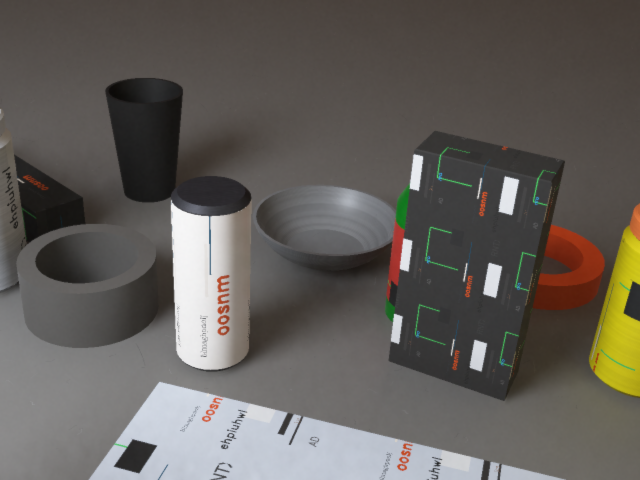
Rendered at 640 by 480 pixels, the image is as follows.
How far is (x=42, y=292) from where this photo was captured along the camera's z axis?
587 mm

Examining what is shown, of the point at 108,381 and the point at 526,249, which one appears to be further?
the point at 108,381

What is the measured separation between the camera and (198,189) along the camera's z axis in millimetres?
545

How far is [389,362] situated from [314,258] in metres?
0.115

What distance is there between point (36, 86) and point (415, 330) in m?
0.705

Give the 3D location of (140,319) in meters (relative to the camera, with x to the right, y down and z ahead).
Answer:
(-0.136, 0.060, 0.622)

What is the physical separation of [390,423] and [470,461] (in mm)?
59

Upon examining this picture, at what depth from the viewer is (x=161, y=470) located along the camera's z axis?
0.506 metres

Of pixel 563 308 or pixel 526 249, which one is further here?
pixel 563 308

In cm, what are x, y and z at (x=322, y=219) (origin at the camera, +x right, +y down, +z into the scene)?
(0.2, -1.9, 78.0)

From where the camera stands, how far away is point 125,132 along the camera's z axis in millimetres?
768

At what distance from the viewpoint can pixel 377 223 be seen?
759 mm

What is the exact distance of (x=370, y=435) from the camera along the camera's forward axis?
543 millimetres

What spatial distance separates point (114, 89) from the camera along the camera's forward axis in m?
0.790

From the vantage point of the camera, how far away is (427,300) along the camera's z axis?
573 millimetres

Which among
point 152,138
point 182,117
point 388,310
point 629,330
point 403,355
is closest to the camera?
point 629,330

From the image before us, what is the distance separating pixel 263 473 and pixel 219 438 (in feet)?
0.137
